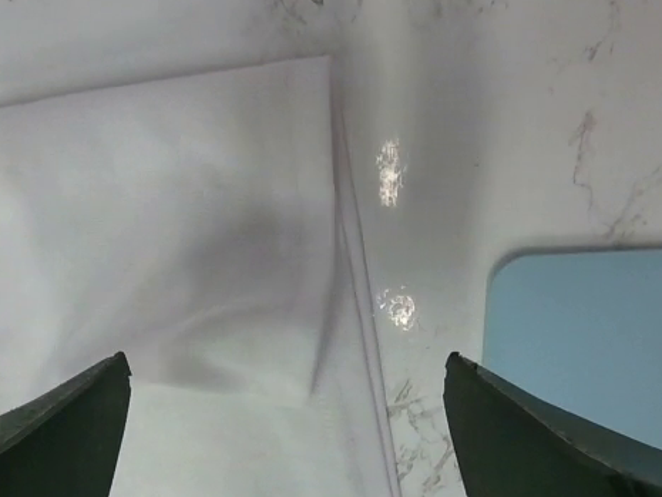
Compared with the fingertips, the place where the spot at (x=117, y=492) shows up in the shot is lower.
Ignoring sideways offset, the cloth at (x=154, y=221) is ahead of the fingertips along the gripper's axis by 5.6 centimeters.
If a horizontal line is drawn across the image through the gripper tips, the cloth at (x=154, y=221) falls above it.
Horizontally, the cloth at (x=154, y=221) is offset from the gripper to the left.
